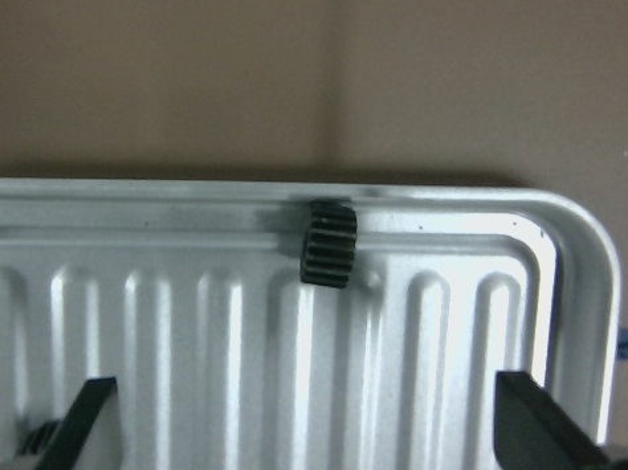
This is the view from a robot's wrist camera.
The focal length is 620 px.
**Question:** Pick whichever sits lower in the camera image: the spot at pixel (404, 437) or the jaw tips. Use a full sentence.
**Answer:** In the camera image, the spot at pixel (404, 437) appears lower than the jaw tips.

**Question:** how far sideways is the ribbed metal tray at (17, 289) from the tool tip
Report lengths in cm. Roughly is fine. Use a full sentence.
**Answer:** Compared with the fingertips, the ribbed metal tray at (17, 289) sits off to the side by 8 cm left.

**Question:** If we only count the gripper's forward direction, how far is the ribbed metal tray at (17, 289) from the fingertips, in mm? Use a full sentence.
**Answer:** Looking down the gripper's axis, the fingertips are behind the ribbed metal tray at (17, 289) by 15 mm.

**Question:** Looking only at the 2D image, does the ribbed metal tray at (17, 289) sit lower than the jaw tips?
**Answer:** No.

